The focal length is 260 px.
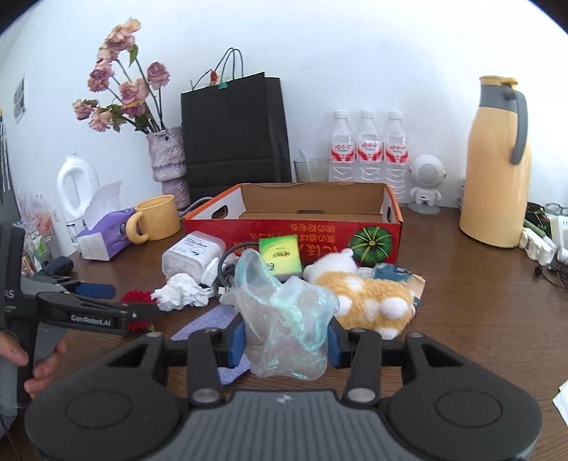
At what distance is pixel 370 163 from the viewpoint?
0.544 metres

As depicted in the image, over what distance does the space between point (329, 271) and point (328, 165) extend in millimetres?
406

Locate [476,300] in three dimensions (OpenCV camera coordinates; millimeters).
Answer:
(239, 55, 262)

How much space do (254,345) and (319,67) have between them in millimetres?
641

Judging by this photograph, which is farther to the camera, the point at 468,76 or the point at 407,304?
the point at 468,76

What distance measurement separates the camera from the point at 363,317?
0.727 ft

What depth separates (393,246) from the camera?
1.062 ft

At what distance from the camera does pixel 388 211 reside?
44.3cm

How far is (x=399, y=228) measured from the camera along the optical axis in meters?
0.311

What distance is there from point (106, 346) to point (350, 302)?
27.8 centimetres

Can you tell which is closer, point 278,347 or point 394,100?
point 278,347

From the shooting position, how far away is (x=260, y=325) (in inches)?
4.85

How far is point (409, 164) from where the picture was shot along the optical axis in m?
0.528

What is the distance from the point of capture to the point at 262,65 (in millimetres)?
549

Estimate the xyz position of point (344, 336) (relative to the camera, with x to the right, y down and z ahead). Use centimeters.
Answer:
(2.5, 3.4, 10.6)

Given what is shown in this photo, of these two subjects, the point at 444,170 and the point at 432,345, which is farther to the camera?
the point at 444,170

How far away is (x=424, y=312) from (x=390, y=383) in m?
0.107

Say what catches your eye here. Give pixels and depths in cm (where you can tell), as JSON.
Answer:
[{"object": "crumpled clear plastic bag", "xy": [284, 312]}, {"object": "open red cardboard box", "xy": [320, 227], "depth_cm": 34.0}]
